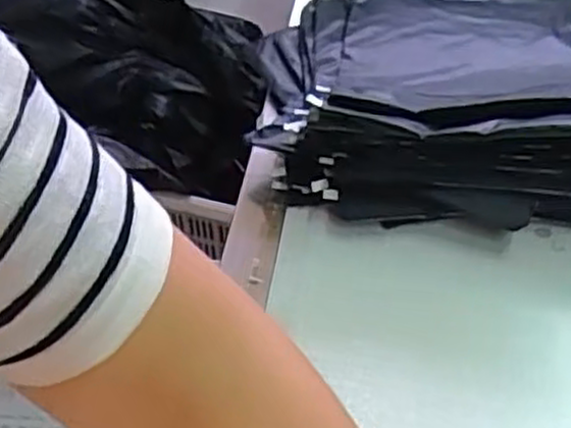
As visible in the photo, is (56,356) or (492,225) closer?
(56,356)

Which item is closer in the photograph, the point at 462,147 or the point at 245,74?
the point at 462,147

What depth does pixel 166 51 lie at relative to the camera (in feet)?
5.739

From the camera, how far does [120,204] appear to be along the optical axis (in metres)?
0.237

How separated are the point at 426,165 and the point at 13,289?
0.529 metres

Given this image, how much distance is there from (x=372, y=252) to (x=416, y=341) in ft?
0.376

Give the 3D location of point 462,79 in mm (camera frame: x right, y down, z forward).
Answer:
(180, -136, 828)

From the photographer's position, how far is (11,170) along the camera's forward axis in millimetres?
204

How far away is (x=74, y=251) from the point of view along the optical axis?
0.214m

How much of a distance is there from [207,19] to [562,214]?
118.4cm

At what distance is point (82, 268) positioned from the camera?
0.706 feet

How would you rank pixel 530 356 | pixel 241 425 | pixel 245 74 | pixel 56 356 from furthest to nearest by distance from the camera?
pixel 245 74 → pixel 530 356 → pixel 241 425 → pixel 56 356

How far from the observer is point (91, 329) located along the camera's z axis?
8.51 inches

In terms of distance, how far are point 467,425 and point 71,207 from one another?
42.6cm

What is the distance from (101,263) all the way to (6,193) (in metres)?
0.034

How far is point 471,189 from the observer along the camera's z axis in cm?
70.0

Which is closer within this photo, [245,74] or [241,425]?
[241,425]

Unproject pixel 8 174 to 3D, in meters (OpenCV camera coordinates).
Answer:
(-0.075, -0.011, 0.203)

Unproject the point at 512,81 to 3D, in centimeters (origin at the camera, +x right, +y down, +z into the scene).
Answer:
(21.7, -12.6, 78.0)

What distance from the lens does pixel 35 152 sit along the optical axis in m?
0.213

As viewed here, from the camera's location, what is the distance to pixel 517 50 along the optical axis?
34.87 inches

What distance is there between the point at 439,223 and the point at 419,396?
0.188 metres

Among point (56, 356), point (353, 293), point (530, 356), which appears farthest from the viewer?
point (353, 293)
